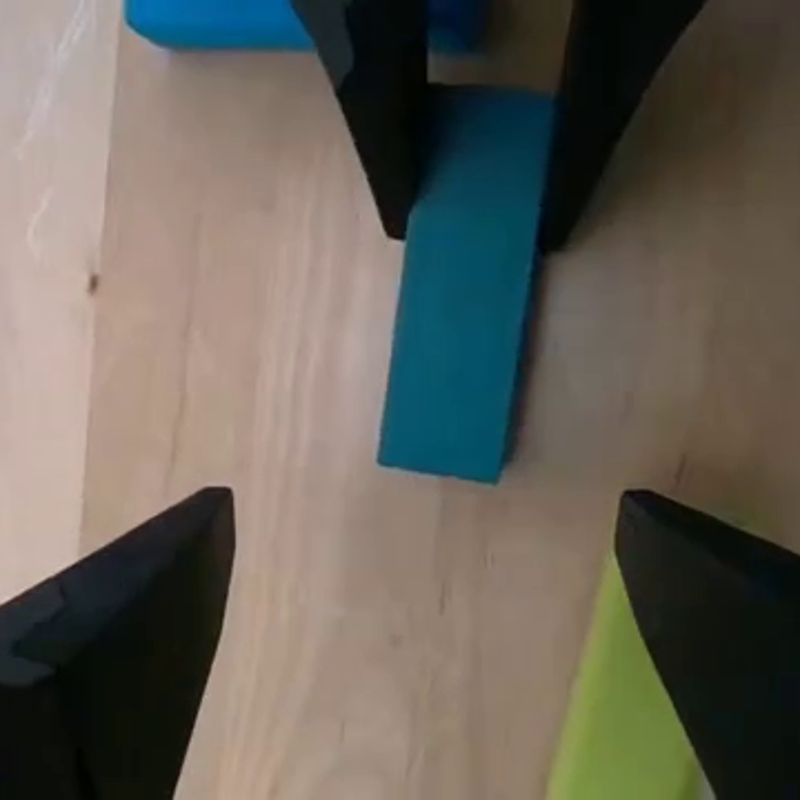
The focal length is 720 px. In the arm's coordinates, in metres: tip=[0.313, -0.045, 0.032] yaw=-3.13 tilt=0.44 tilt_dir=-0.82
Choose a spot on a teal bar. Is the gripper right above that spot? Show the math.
Teal bar: pixel (463, 334)
Spot straight below the gripper: (471, 493)
Error right in the image ~ 0.001 m
Error up in the image ~ 0.032 m
Image right, in the arm's axes = (cos(yaw), sin(yaw)) = (cos(-3.13), sin(-3.13)) = (-1.000, -0.012)
Image up, in the arm's axes = (-sin(yaw), cos(yaw)) = (0.012, -1.000)
Move = error right * image right + error up * image up = 0.001 * (-1.000, -0.012) + 0.032 * (0.012, -1.000) = (-0.001, -0.032) m
Target = tip + move = (0.313, -0.045) + (-0.001, -0.032) = (0.312, -0.077) m
Length of the move = sqrt((-0.001)**2 + (-0.032)**2) = 0.032 m
Lined up (within 0.02 m)? 0.032 >= 0.02, so no
